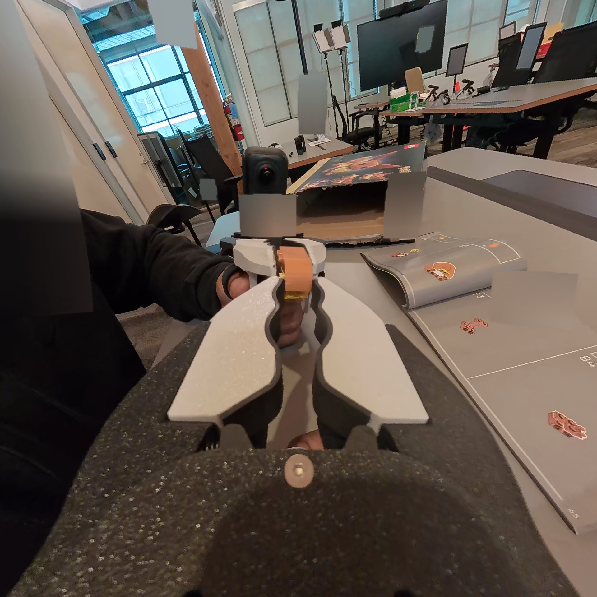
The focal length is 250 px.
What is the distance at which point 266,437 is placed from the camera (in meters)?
0.211

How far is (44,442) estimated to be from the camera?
19.4 centimetres

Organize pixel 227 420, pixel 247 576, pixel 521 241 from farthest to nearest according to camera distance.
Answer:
pixel 521 241
pixel 227 420
pixel 247 576

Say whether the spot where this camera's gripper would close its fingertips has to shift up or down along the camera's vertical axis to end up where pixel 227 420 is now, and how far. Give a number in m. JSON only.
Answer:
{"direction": "down", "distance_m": 0.040}

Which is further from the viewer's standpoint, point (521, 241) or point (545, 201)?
point (545, 201)

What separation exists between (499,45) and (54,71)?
5.286 metres

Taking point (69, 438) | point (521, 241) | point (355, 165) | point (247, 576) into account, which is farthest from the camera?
point (355, 165)

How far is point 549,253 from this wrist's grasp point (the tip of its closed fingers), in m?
0.345

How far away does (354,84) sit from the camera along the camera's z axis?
196.31 inches

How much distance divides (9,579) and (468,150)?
1024 mm

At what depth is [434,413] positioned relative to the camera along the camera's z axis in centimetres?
6.5

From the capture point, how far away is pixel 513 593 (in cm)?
3.7

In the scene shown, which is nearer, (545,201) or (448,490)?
(448,490)

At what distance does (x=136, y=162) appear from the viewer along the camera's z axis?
131.92 inches

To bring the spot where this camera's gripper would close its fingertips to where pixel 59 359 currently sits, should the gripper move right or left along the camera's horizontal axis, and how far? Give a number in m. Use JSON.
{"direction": "left", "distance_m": 0.220}

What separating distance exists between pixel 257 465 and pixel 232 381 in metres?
0.026

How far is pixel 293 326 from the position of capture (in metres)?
0.245

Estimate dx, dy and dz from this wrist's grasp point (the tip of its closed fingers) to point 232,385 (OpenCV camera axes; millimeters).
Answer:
(-18, 34, -73)

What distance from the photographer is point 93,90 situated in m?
2.860

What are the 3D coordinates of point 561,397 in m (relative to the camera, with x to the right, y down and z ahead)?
(0.192, 0.072, 0.182)

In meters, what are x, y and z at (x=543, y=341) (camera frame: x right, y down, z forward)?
(0.213, 0.038, 0.217)

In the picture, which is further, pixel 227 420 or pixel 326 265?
pixel 326 265

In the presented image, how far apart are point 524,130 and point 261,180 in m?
2.766

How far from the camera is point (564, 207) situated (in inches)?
14.61

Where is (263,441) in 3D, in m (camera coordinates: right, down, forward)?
(-0.029, 0.119, 0.209)

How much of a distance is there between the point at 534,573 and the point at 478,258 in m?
0.287

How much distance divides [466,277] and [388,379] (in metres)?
0.246
